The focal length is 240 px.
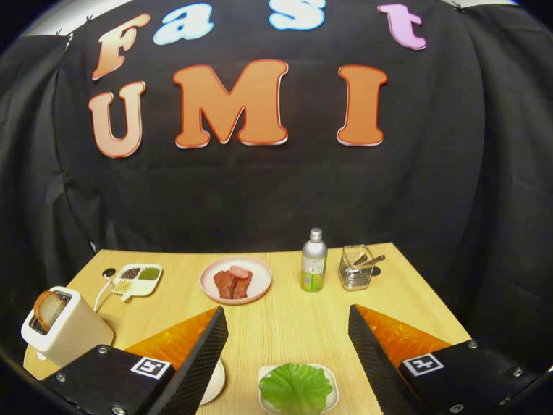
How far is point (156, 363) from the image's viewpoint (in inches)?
2.52

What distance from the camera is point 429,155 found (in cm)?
70.9

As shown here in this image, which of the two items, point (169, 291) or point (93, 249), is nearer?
point (169, 291)

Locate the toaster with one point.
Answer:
(69, 329)

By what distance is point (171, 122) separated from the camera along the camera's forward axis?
2.360ft

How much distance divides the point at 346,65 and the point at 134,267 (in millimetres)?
1044

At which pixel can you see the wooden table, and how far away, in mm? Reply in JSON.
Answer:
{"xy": [289, 305], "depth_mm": 549}

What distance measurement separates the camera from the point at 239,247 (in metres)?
0.905

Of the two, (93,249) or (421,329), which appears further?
(93,249)

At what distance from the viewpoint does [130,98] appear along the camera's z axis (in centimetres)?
67.8

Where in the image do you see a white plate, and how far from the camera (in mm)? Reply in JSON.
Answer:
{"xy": [215, 382], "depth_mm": 311}

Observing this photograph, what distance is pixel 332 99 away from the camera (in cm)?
66.9

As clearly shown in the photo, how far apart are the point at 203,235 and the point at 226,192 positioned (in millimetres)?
233

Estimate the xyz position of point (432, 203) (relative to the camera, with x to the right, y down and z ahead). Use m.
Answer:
(0.590, -0.023, 0.764)

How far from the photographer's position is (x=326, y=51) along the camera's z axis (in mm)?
601

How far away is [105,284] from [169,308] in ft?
0.972

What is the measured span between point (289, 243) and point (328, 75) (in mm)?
694

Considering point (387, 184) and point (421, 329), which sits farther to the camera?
point (387, 184)

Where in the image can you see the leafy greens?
[295, 390]

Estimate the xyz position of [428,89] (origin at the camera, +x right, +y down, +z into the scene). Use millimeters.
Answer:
(538, -495, 621)

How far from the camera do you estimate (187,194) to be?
83.6cm
